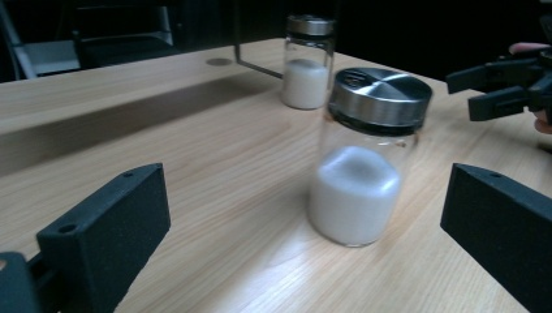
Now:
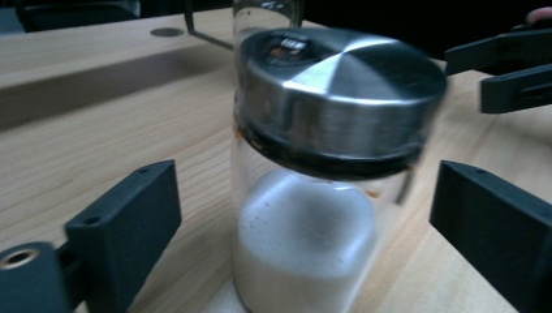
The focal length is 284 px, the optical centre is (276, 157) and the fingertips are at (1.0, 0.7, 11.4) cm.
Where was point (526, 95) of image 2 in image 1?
[499, 108]
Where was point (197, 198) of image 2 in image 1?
[273, 176]
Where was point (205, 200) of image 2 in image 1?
[279, 177]
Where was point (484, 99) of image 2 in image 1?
[471, 111]
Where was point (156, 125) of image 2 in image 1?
[232, 130]
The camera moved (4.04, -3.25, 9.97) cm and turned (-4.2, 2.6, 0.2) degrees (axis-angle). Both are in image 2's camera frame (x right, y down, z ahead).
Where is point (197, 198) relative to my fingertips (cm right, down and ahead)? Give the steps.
Match in image 1: (273, 176)
Lens distortion: small
Without the rotation = (273, 176) rotated by (4.2, -2.6, -0.2) degrees = (260, 155)
Shift in x = 260 - 197 = 63 px
Pixels from centre = 260 - 276 = -16 px
Depth = (focal length * move right - pixels from centre * move ahead) / shift = (284 * 4.04 - (-16) * 9.97) / 63 = (1147.36 - (-159.52)) / 63 = 1306.88 / 63 = 20.7 cm
Right of the camera = (x - centre x) * depth / focal length = (197 - 276) * 20.7 / 284 = -5.8 cm
Down from the camera = (y - centre y) * depth / focal length = (198 - 157) * 20.7 / 284 = 3.0 cm
From the fingertips = (right, down, depth) - fingertips = (-5.8, 3.0, 20.7) - (1.0, 0.7, 11.4) = (-6.8, 2.3, 9.3) cm
Between the fingers? no
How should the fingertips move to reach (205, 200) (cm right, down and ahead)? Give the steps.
Match in image 1: (279, 177)
Lens distortion: small
Without the rotation = (279, 177) rotated by (4.2, -2.6, -0.2) degrees = (266, 156)
Shift in x = 266 - 205 = 61 px
Pixels from centre = 266 - 276 = -10 px
Depth = (focal length * move right - pixels from centre * move ahead) / shift = (284 * 4.04 - (-10) * 9.97) / 61 = (1147.36 - (-99.7)) / 61 = 1247.06 / 61 = 20.4 cm
Right of the camera = (x - centre x) * depth / focal length = (205 - 276) * 20.4 / 284 = -5.1 cm
Down from the camera = (y - centre y) * depth / focal length = (200 - 157) * 20.4 / 284 = 3.1 cm
From the fingertips = (right, down, depth) - fingertips = (-5.1, 3.1, 20.4) - (1.0, 0.7, 11.4) = (-6.1, 2.4, 9.0) cm
Between the fingers? no
